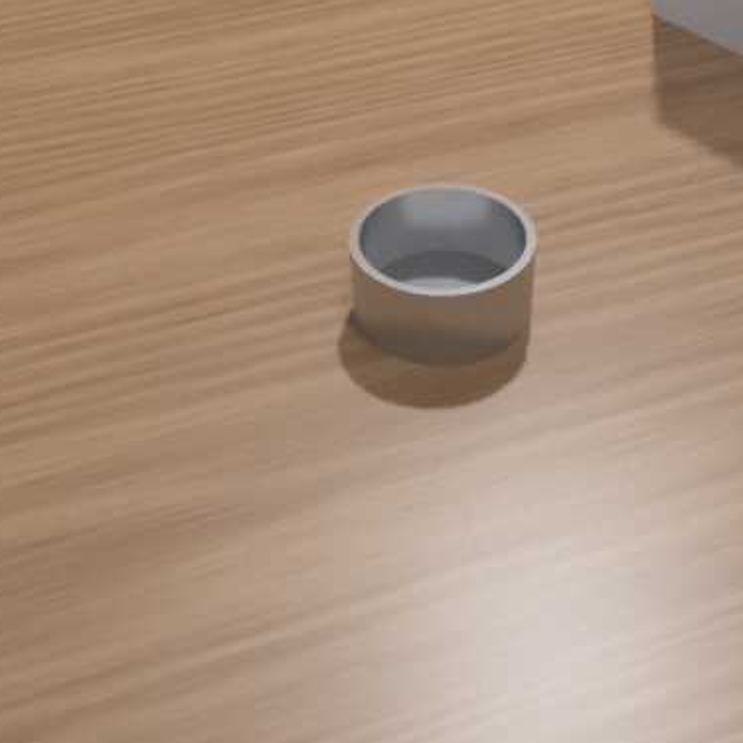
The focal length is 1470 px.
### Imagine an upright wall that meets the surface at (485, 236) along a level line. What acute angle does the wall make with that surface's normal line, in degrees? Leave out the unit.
89

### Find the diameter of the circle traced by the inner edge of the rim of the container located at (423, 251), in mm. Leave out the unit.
34

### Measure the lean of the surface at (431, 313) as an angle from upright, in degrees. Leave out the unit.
1

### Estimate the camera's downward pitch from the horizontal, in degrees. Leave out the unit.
42

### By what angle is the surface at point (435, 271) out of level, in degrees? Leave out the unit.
0

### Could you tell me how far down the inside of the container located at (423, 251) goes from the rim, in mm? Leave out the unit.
16

